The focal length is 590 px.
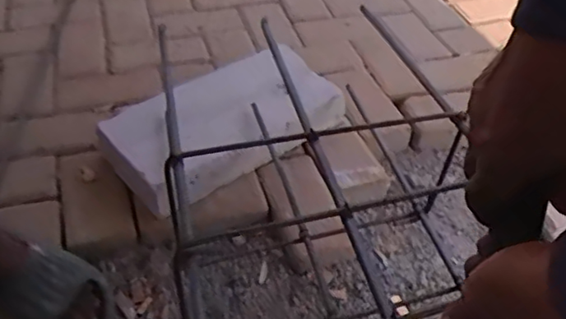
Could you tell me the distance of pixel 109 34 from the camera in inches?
51.58

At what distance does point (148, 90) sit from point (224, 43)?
234 millimetres

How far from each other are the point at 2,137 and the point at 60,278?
375 mm

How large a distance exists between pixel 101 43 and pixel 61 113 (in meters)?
0.237

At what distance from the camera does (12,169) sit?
996mm

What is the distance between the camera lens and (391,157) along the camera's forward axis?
1.114 metres

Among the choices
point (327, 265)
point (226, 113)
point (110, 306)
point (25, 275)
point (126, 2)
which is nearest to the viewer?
point (25, 275)

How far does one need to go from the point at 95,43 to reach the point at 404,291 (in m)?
0.828

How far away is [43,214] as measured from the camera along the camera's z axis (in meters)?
0.920

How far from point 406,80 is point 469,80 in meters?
0.149

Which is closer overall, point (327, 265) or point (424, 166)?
point (327, 265)

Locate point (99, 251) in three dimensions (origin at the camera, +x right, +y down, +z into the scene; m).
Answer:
(-0.279, 0.139, 0.900)

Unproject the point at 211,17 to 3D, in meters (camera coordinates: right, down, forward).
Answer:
(-0.165, -0.328, 1.373)

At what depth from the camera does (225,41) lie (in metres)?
1.334

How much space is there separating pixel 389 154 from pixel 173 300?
48.5cm

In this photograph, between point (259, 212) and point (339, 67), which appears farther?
point (339, 67)

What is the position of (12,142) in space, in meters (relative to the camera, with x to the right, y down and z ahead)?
(-0.475, -0.030, 1.042)

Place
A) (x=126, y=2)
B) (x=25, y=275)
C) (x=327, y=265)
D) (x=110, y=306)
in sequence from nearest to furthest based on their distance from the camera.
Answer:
(x=25, y=275) < (x=110, y=306) < (x=327, y=265) < (x=126, y=2)

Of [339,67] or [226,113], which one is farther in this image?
[339,67]

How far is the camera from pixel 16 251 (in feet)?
2.479

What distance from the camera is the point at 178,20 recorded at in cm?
132.8

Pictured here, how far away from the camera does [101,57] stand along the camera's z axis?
1250 millimetres

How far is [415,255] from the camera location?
0.963 meters
